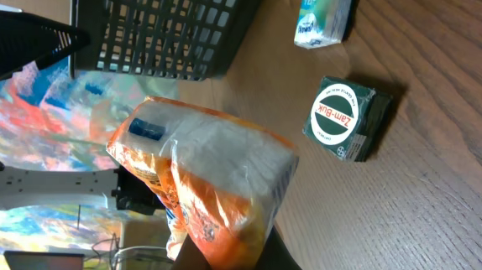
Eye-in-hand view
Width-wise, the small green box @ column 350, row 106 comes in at 6 cm.
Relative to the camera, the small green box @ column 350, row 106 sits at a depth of 23 cm.
